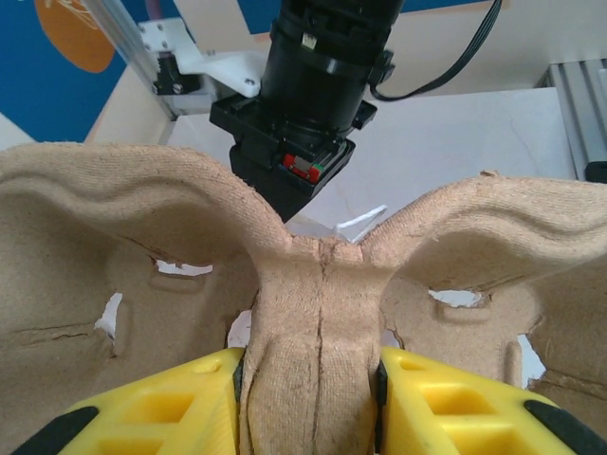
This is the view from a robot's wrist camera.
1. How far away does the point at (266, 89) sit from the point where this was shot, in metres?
0.200
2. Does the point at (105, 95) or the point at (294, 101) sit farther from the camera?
point at (105, 95)
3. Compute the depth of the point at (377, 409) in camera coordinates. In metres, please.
0.077
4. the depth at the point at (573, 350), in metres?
0.114
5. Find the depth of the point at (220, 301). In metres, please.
0.107
